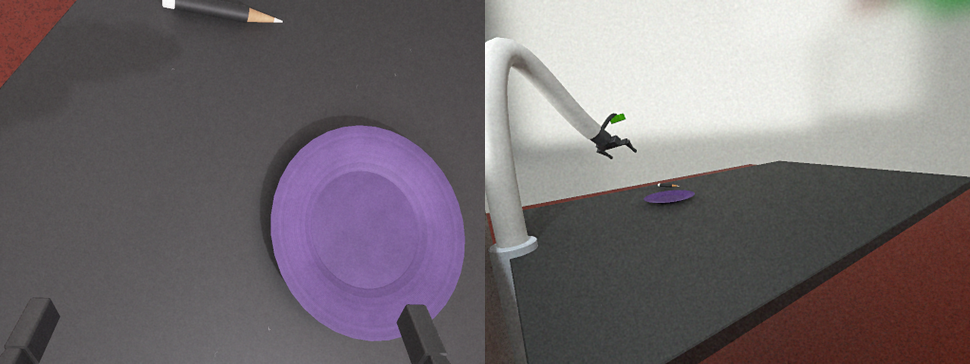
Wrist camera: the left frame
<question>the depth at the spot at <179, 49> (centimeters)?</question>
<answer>29.7 centimeters.</answer>
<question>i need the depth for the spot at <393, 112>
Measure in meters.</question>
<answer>0.330 meters.</answer>
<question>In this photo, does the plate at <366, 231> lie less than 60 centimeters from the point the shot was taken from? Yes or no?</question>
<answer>Yes.</answer>
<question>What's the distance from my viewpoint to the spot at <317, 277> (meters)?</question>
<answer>0.276 meters.</answer>
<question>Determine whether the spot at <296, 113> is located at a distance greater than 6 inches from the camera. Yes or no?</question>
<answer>Yes.</answer>
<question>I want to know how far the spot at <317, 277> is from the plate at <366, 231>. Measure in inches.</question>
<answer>2.4 inches.</answer>
